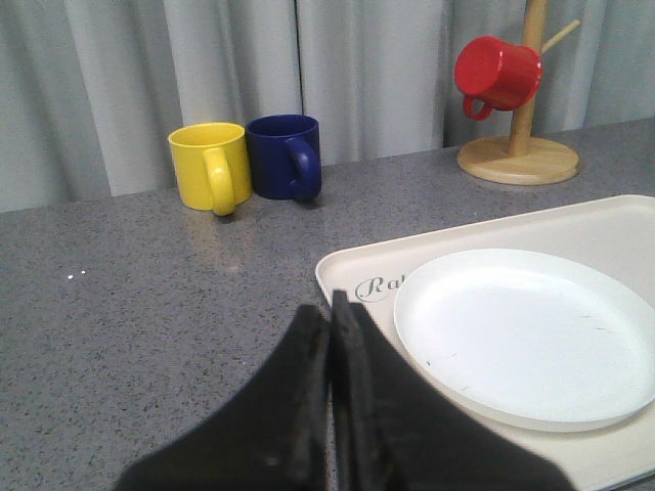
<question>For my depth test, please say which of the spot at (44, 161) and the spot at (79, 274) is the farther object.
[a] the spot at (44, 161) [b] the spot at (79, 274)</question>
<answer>[a] the spot at (44, 161)</answer>
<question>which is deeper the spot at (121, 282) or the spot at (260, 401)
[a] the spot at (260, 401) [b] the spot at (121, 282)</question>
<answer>[b] the spot at (121, 282)</answer>
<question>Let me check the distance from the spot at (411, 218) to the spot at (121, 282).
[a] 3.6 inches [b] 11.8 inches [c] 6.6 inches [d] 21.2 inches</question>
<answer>[b] 11.8 inches</answer>
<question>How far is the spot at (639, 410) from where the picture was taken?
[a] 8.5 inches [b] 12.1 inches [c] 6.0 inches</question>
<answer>[b] 12.1 inches</answer>
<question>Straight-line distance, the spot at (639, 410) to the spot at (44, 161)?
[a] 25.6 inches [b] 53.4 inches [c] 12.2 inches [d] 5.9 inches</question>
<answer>[a] 25.6 inches</answer>
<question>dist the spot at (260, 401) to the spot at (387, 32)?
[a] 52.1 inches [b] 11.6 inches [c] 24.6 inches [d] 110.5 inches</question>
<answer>[c] 24.6 inches</answer>
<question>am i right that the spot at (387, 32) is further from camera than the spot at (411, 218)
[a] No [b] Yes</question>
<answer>[b] Yes</answer>
